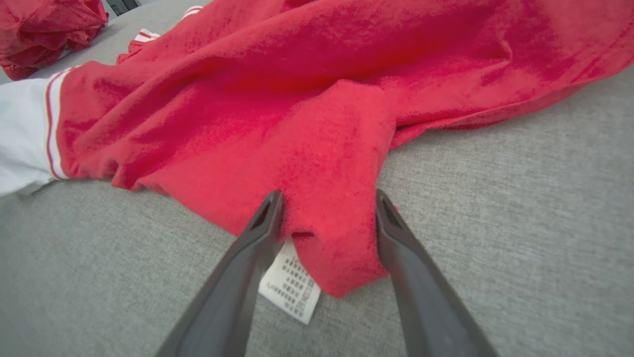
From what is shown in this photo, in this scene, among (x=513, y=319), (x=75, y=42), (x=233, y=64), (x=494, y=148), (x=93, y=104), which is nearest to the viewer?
(x=513, y=319)

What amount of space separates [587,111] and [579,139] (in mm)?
21

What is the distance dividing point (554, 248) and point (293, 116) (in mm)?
126

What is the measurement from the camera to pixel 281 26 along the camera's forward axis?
123 mm

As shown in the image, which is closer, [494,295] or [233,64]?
[494,295]

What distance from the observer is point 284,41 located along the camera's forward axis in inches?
4.95

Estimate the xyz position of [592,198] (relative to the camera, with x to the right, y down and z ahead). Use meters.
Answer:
(0.111, 0.009, 0.094)

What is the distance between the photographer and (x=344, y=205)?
99 millimetres

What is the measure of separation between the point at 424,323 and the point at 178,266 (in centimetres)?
10.8

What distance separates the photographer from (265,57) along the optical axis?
5.16 inches

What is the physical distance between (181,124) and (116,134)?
4.9cm

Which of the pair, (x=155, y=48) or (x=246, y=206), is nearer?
(x=246, y=206)

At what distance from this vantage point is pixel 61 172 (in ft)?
0.53

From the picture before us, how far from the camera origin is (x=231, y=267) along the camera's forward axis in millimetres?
72

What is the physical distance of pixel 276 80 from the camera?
0.14 meters

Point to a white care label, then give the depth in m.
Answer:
(292, 288), 0.099 m

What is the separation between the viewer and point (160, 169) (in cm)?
14.6

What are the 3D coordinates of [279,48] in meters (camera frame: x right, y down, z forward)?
(-0.020, -0.068, 0.128)
